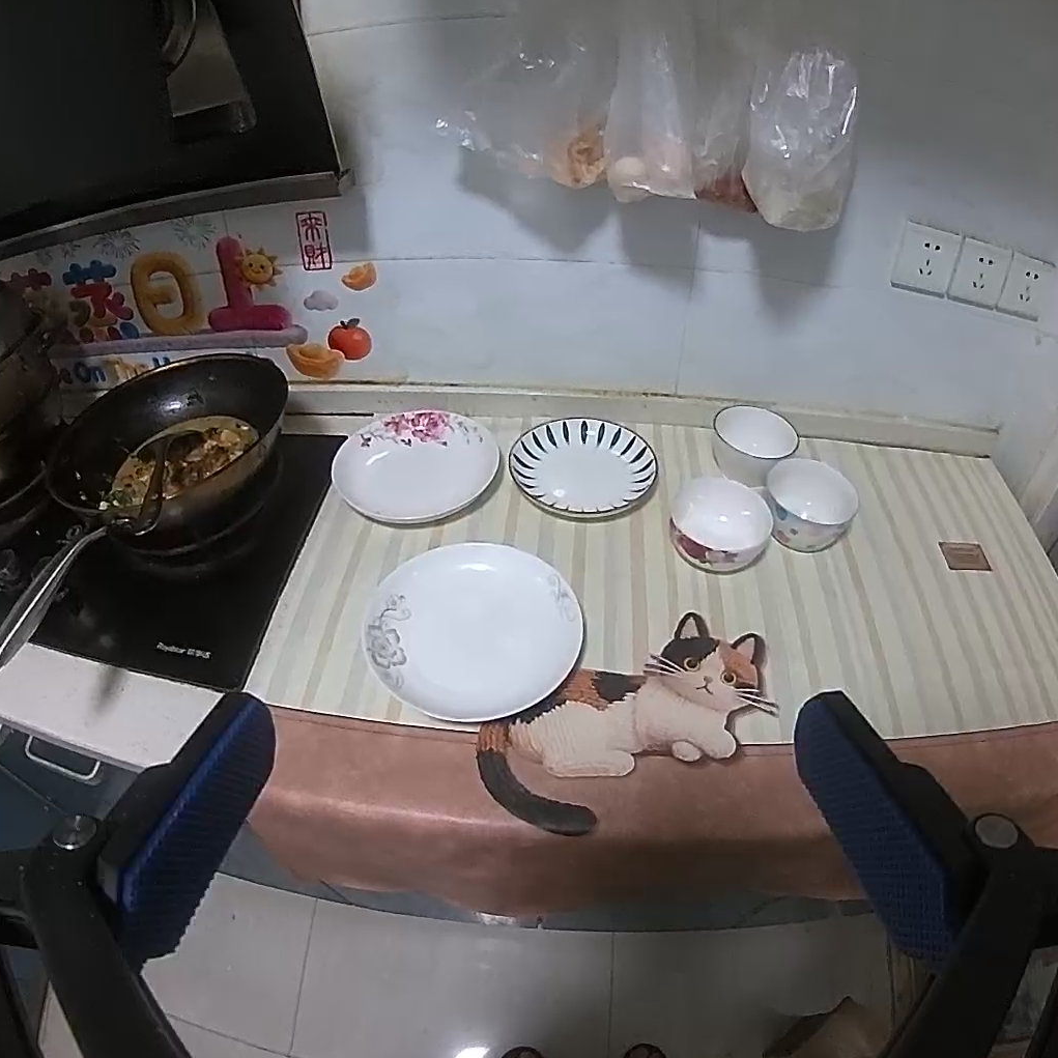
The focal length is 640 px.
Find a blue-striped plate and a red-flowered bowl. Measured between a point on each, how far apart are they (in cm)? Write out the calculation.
Blue-striped plate: pixel (583, 466), depth ≈ 84.2 cm
Red-flowered bowl: pixel (720, 522), depth ≈ 71.7 cm
Difference across the image ≈ 16.6 cm
Depth difference = 84.2 - 71.7 = 12.5 cm
Distance = √(difference across the image² + depth difference²) = √(16.6² + 12.5²) = 20.8 cm
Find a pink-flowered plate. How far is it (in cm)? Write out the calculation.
Pixel: (415, 466)
Edge pixels: (331, 471), (500, 463)
Size in pixels = √((500 - 331)² + (471 - 463)²) = 169 px
True size ≈ 22.4 cm
Depth = focal length · true size / size in pixels = 640 · 22.4 / 169 = 84.8 cm
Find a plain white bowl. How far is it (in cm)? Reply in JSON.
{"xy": [754, 441], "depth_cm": 82.0}
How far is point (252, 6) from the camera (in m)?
0.409
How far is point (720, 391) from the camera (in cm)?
87.2
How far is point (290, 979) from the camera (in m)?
0.972
